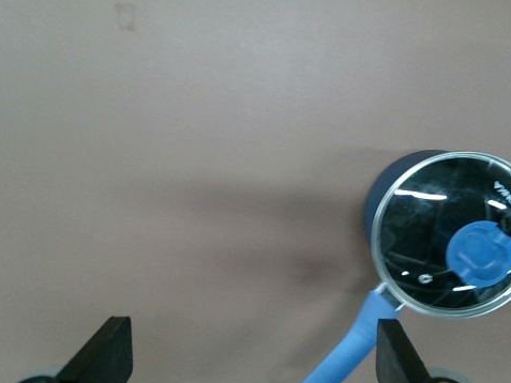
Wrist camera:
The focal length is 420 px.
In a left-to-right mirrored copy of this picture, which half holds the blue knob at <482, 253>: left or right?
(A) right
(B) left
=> (B) left
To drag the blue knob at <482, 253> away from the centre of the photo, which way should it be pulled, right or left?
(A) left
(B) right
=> (B) right
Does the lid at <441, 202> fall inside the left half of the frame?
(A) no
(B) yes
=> (A) no
